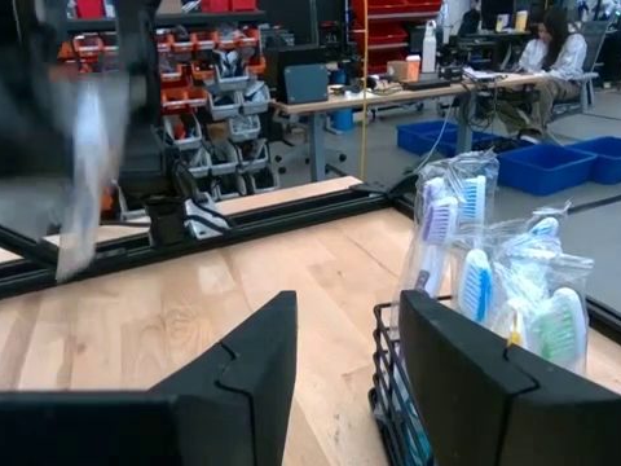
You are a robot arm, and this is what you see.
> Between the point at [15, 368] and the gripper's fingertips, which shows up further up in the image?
the gripper's fingertips
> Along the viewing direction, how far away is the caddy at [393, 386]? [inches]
11.1 inches
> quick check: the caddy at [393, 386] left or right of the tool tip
right
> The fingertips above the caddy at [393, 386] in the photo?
yes
